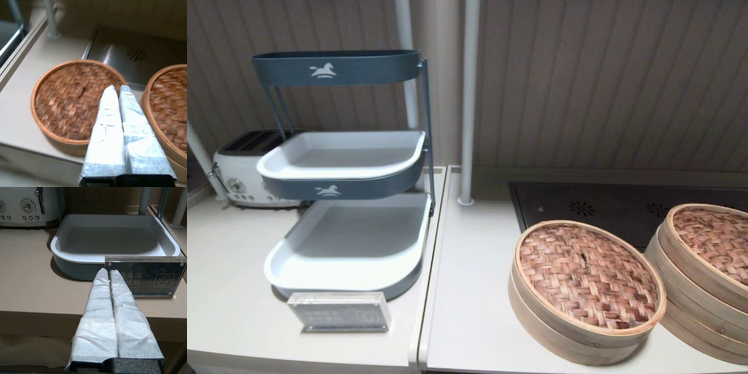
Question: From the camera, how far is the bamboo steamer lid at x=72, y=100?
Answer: It's 47.9 cm away.

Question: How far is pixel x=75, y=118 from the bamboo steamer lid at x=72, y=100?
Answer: My estimate is 5.8 cm.

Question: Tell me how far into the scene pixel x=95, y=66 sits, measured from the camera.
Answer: Its depth is about 51.5 cm.

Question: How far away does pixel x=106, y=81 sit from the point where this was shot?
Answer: The depth is 49.5 cm.

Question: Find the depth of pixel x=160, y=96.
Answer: Pixel x=160, y=96 sits about 39.8 cm away.

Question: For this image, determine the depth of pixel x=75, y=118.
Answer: Looks like 44.8 cm.

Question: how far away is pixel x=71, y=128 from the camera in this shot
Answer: Estimated at 43.3 cm.

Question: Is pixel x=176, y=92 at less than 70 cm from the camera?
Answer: Yes

